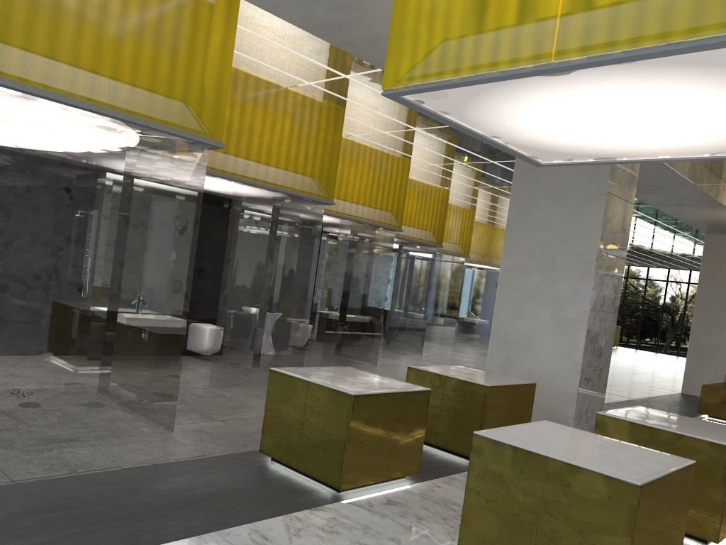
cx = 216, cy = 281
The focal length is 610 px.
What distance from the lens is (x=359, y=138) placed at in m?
15.3

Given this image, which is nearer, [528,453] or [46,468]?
[528,453]

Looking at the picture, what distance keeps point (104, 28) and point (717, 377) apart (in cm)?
2245

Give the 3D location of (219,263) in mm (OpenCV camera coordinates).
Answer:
(87, -447, 14970)

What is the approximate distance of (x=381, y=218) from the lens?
1646 centimetres

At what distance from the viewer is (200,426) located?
28.3ft

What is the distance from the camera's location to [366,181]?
52.1ft

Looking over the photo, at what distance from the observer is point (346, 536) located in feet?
18.3

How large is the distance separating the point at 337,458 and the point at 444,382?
10.2ft

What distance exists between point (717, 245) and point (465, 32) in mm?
20567

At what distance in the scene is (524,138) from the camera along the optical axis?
670 cm

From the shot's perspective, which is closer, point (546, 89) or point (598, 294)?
point (546, 89)

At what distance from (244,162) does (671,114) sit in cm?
682

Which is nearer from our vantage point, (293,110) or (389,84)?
(389,84)

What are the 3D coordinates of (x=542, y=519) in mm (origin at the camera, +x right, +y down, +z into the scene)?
(2646, 1932, 4914)

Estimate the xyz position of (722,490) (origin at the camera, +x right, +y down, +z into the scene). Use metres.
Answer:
(5.31, 2.19, 6.36)

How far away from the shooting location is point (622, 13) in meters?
4.21

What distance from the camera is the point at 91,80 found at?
677 centimetres

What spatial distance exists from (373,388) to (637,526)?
111 inches

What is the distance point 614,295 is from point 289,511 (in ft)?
27.3

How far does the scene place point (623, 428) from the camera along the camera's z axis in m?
7.09

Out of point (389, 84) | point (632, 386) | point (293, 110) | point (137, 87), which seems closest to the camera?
point (389, 84)

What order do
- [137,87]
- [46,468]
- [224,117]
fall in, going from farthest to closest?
[224,117] > [137,87] > [46,468]
